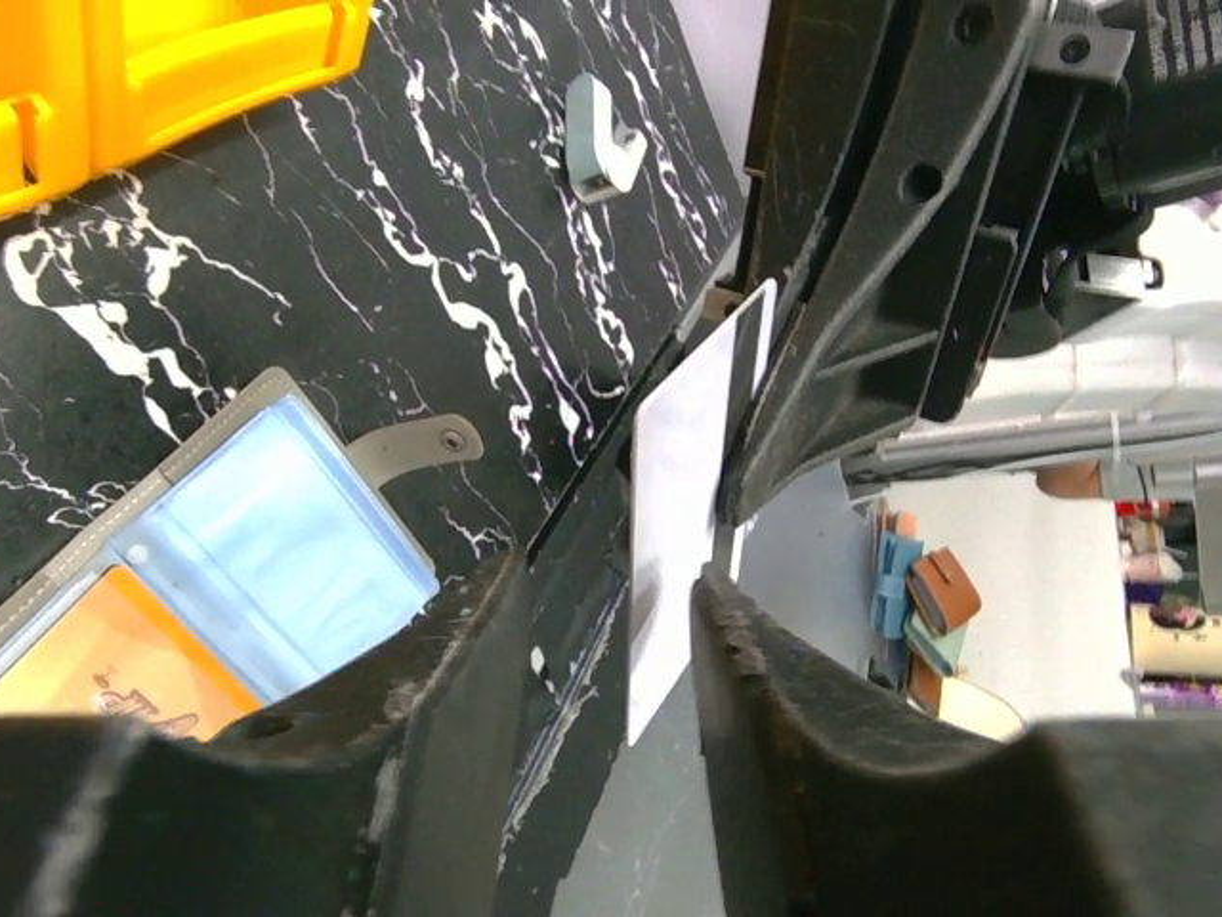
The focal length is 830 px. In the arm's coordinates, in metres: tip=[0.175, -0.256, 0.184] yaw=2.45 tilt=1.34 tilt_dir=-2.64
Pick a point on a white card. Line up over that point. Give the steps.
White card: at (673, 518)
Going straight down, the gripper lands at: (602, 564)
Gap right in the picture ≈ 0.006 m
Gap up in the picture ≈ 0.008 m
Picture right, in the arm's axes = (cos(yaw), sin(yaw)) = (cos(2.45), sin(2.45)) = (-0.770, 0.638)
Picture up, in the arm's axes = (-sin(yaw), cos(yaw)) = (-0.638, -0.770)
Move = gap right × picture right + gap up × picture up = 0.006 × (-0.770, 0.638) + 0.008 × (-0.638, -0.770) = (-0.010, -0.002) m
Goal = tip + move = (0.175, -0.256) + (-0.010, -0.002) = (0.165, -0.258) m
Distance to move = √((-0.010)² + (-0.002)²) = 0.010 m
Lined up already (within 0.02 m)? 0.010 < 0.02, so yes
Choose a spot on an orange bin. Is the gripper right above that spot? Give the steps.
Orange bin: at (203, 58)
Going straight down, the gripper lands at: (602, 564)
Gap right in the picture ≈ -0.021 m
Gap up in the picture ≈ 0.150 m
Picture right, in the arm's axes = (cos(yaw), sin(yaw)) = (cos(2.45), sin(2.45)) = (-0.770, 0.638)
Picture up, in the arm's axes = (-sin(yaw), cos(yaw)) = (-0.638, -0.770)
Move = gap right × picture right + gap up × picture up = -0.021 × (-0.770, 0.638) + 0.150 × (-0.638, -0.770) = (-0.080, -0.129) m
Goal = tip + move = (0.175, -0.256) + (-0.080, -0.129) = (0.095, -0.385) m
Distance to move = √((-0.080)² + (-0.129)²) = 0.152 m
Lined up (within 0.02 m)? 0.152 ≥ 0.02, so no
